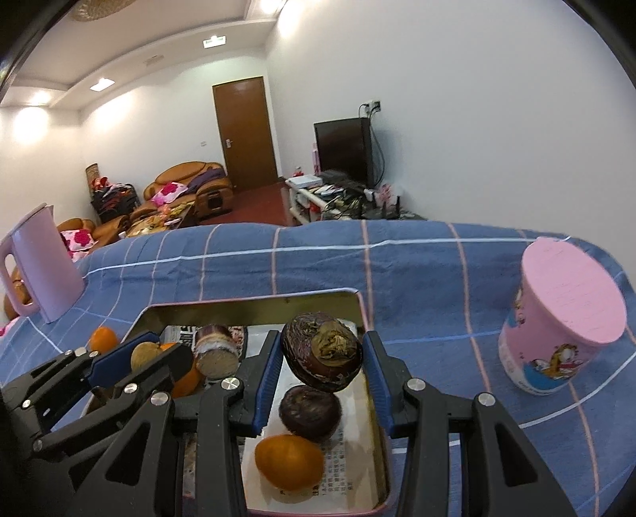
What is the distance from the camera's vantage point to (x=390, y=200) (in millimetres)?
1276

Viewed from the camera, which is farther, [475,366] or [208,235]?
[208,235]

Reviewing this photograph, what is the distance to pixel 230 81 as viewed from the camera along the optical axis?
2.940m

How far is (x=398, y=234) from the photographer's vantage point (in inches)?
8.66

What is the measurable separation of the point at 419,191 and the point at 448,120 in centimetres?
44.3

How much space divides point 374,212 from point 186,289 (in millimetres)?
1117

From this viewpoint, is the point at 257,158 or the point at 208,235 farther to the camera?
the point at 257,158

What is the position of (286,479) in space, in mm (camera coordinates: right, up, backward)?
(-17, -102, -89)

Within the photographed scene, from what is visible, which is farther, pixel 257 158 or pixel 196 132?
pixel 257 158

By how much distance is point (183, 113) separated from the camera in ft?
9.507

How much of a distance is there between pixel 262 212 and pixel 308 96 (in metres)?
1.514

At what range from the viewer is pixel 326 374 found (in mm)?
100

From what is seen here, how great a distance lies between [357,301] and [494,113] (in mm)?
973

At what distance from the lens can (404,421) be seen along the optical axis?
0.208 feet

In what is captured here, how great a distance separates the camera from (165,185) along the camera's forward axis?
9.727 feet

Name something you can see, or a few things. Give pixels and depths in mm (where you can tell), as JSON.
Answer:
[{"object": "pink kettle", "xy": [40, 271]}, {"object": "dark round fruit", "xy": [310, 414], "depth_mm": 123}, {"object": "pink cup", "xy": [564, 318]}]

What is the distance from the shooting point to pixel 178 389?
0.472 ft

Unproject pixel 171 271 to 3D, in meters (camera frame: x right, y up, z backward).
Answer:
(-0.185, 0.003, -0.262)
